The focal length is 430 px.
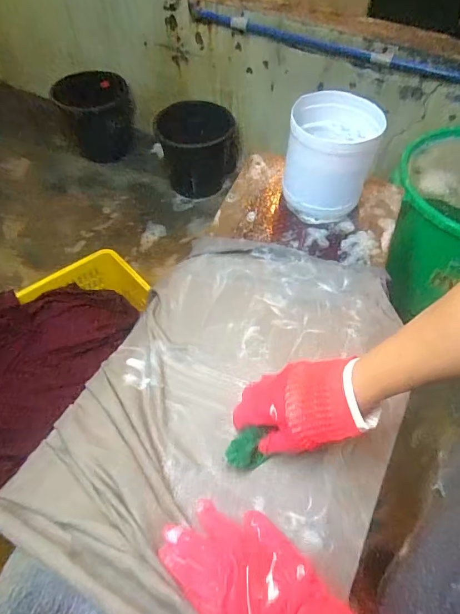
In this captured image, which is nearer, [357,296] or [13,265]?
[357,296]

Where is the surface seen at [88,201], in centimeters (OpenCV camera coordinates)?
(-58.6, -43.9, 176.9)

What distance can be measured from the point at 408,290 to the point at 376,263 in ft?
1.46

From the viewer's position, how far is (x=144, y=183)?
1824 millimetres

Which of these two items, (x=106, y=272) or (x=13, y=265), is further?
(x=13, y=265)

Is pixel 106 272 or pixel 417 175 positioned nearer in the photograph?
pixel 417 175

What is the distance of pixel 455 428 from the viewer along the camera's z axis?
1279 mm

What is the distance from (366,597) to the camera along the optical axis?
0.96m

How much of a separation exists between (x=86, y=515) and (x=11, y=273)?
1.27 m

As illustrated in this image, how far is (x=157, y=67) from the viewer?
5.632 ft

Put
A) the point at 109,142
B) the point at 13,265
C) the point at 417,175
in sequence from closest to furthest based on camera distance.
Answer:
the point at 417,175, the point at 13,265, the point at 109,142

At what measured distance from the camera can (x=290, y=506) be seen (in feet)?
1.72

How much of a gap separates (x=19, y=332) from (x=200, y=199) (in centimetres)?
96.8

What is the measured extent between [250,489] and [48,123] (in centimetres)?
203.5

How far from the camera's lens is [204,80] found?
5.400ft

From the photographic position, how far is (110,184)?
72.00 inches

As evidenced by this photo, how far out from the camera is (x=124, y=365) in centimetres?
62.7

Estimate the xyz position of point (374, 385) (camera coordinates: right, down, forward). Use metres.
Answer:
(0.150, 0.081, 0.444)

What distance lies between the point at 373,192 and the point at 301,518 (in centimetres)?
62.3

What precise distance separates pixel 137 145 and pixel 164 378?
61.78 inches

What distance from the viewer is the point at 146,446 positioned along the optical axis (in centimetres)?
55.2

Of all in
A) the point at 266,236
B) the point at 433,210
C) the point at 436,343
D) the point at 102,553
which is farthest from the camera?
the point at 433,210

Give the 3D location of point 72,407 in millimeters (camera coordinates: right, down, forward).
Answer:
(-221, 141, 599)
